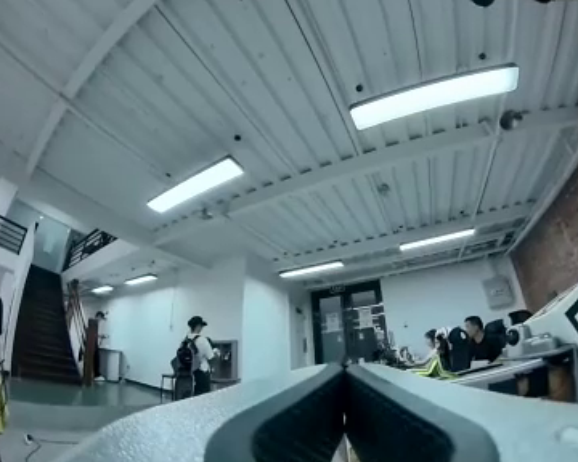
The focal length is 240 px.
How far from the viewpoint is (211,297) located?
4.358 metres

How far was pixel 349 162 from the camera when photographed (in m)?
2.445

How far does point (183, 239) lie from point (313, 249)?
2.314 metres

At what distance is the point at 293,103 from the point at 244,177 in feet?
3.551

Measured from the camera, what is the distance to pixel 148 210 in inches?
133.43

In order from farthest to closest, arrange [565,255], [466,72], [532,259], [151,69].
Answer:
[532,259] > [565,255] > [151,69] > [466,72]

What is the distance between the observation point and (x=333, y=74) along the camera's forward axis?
1.707 m

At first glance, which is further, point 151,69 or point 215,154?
point 215,154

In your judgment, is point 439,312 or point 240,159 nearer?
point 240,159

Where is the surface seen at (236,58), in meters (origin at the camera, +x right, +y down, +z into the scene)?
(-0.430, -1.270, 1.635)

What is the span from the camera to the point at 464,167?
2.442 meters

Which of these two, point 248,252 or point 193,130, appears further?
point 248,252

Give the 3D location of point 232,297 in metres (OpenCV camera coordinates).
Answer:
(-1.003, 1.131, 4.138)

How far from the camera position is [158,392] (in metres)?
4.155

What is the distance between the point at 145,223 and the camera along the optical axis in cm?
367.5

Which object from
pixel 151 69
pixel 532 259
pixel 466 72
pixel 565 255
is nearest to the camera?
pixel 466 72

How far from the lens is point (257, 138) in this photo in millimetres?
2309

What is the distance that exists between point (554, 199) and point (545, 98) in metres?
1.740

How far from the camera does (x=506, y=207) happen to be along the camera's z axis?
10.102 ft

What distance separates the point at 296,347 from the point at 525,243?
500.0 centimetres

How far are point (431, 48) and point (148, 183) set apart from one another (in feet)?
10.489

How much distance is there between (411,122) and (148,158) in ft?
8.884

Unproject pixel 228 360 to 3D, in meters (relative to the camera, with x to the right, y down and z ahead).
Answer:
(-1.029, 2.040, 3.635)
